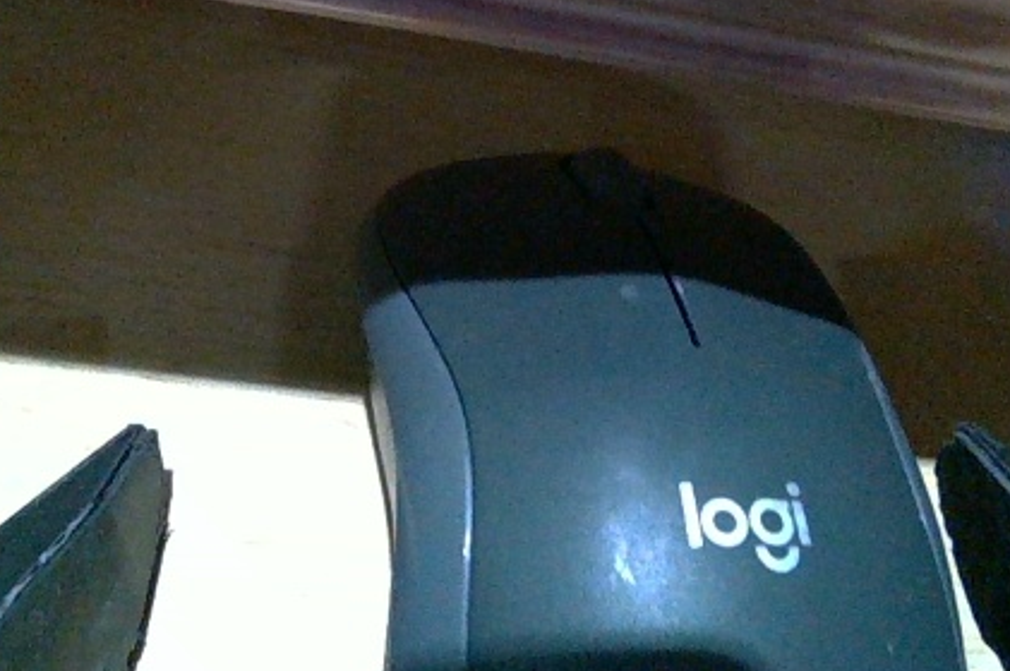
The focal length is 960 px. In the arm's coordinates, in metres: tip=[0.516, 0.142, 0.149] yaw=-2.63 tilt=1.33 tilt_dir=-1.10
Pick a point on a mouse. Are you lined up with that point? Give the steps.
Mouse: pixel (656, 502)
Going straight down, the gripper lands at: (538, 462)
Gap right in the image ~ 0.009 m
Gap up in the image ~ -0.008 m
Image right, in the arm's axes = (cos(yaw), sin(yaw)) = (cos(-2.63), sin(-2.63)) = (-0.872, -0.490)
Image up, in the arm's axes = (-sin(yaw), cos(yaw)) = (0.490, -0.872)
Move = gap right * image right + gap up * image up = 0.009 * (-0.872, -0.490) + (-0.008) * (0.490, -0.872) = (-0.012, 0.003) m
Goal = tip + move = (0.516, 0.142) + (-0.012, 0.003) = (0.504, 0.145) m
Distance to move = sqrt((-0.012)**2 + 0.003**2) = 0.012 m
Lined up (within 0.02 m)? 0.012 < 0.02, so yes
